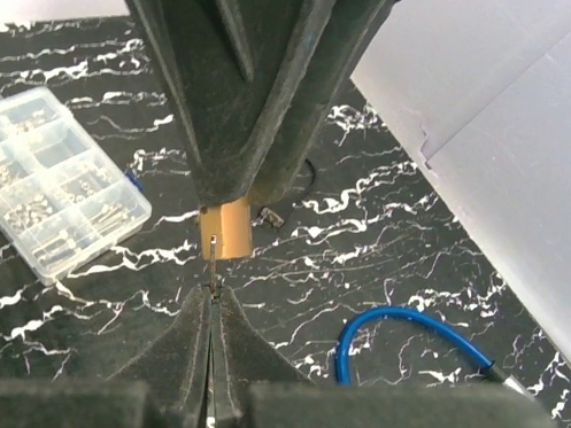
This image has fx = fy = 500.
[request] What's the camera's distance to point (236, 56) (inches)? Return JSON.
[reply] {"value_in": 5.2}
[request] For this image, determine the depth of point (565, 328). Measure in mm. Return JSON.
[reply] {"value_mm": 736}
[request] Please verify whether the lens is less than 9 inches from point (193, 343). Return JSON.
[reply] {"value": true}
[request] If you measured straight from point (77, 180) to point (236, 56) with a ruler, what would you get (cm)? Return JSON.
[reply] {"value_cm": 41.7}
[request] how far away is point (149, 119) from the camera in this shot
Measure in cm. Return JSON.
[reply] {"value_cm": 63.9}
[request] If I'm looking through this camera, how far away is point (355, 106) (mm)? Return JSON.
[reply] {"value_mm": 841}
